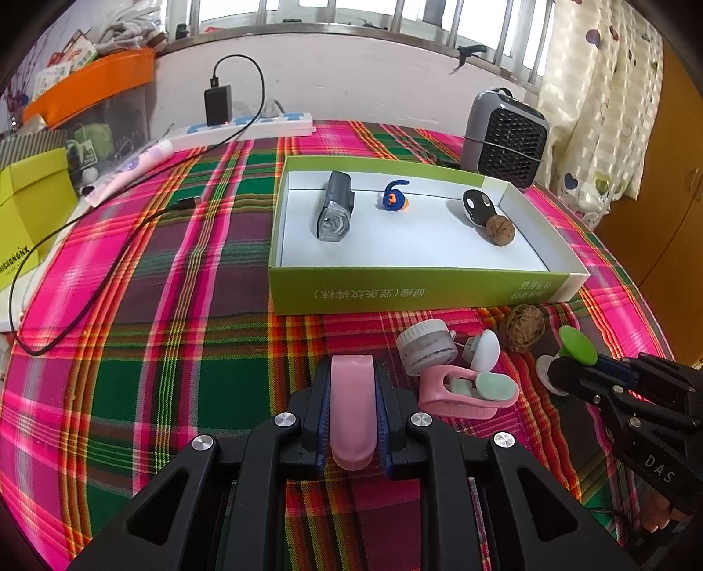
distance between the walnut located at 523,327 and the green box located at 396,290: 78 millimeters
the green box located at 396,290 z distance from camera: 137 millimeters
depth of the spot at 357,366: 108 millimeters
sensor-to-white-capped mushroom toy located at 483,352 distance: 119 millimeters
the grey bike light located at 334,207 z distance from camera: 167 millimeters
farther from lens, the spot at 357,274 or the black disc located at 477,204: the black disc located at 477,204
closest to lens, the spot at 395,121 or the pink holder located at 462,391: the pink holder located at 462,391
